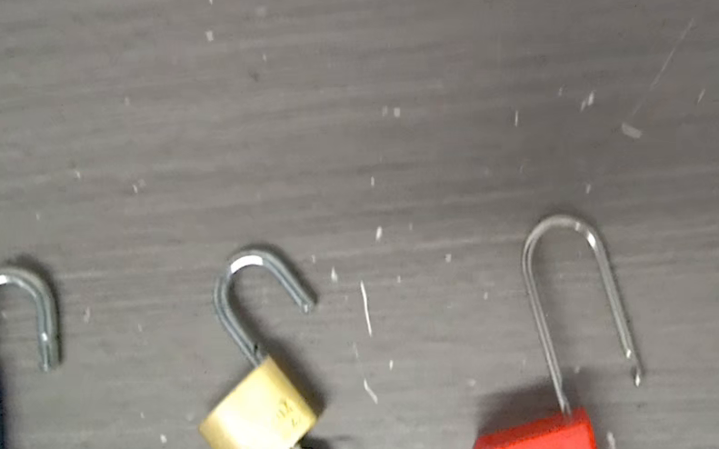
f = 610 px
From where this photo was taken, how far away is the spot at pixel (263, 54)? 9.3 in.
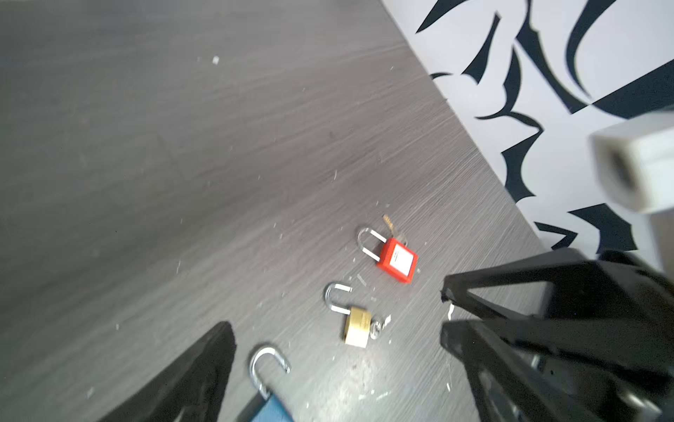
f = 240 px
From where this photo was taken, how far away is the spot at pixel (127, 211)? 8.9 in.
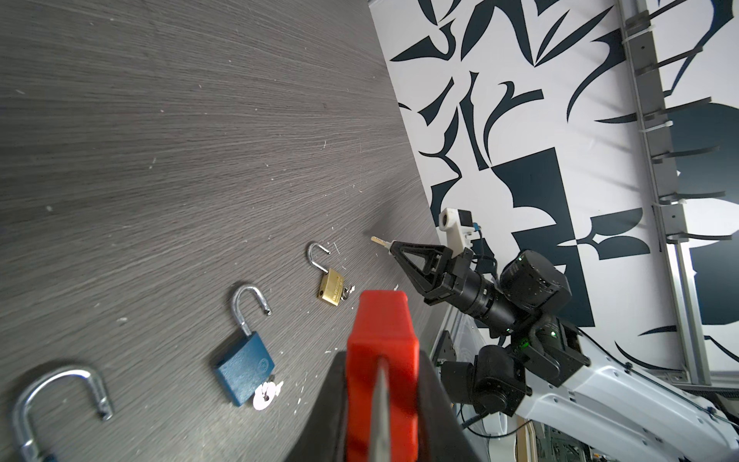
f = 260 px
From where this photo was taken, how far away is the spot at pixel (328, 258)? 12.7 in.
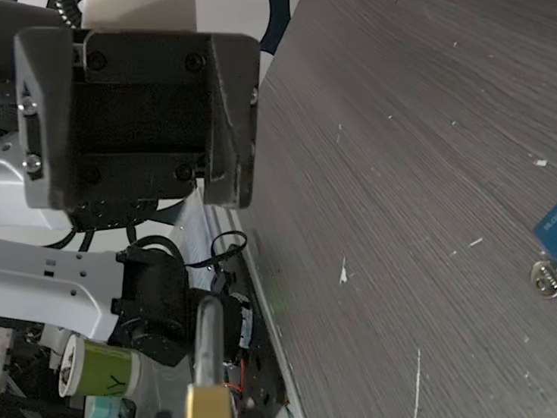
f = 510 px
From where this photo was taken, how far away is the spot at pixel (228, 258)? 24.0 in.
